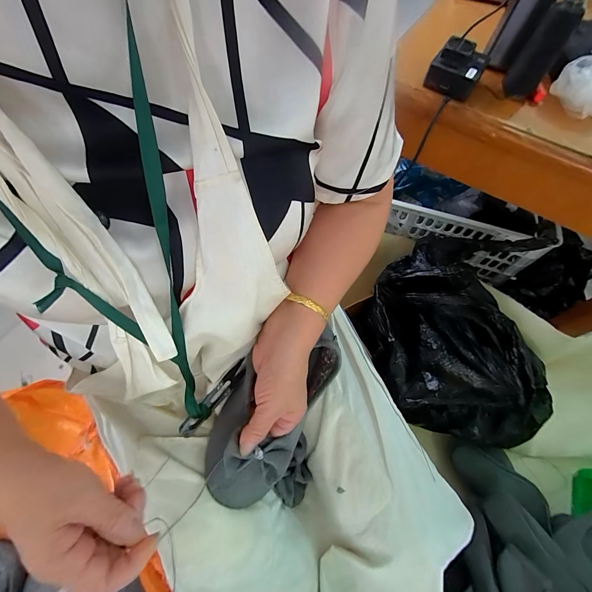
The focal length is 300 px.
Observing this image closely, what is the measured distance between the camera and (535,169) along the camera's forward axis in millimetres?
431

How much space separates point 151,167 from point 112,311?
104 mm

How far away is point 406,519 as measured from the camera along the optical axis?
0.32 m

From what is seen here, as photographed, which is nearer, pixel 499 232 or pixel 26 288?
pixel 26 288

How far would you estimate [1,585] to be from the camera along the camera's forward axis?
469mm

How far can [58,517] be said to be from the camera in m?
0.22

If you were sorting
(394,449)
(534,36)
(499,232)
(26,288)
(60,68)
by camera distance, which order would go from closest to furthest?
(60,68) < (26,288) < (394,449) < (534,36) < (499,232)

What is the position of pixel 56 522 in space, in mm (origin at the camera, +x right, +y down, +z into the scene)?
(-173, 164, 220)

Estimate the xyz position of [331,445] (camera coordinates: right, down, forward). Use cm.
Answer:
(4.3, 18.1, 36.9)

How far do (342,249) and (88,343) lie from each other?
10.34 inches

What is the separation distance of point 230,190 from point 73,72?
0.09 m

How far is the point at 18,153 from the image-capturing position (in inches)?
5.68

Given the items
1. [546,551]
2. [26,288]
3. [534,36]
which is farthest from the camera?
[546,551]

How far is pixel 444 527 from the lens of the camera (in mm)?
332

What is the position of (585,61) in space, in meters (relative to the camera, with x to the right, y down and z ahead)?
(0.432, -0.349, 0.454)

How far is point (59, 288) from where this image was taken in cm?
18.1

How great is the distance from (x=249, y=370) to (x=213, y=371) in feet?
0.13

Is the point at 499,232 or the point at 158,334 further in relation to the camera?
the point at 499,232

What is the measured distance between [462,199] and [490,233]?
0.11m

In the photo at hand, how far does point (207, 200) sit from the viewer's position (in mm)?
185

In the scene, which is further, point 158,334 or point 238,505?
point 238,505

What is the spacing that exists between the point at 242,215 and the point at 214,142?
47mm

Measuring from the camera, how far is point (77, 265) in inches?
7.21
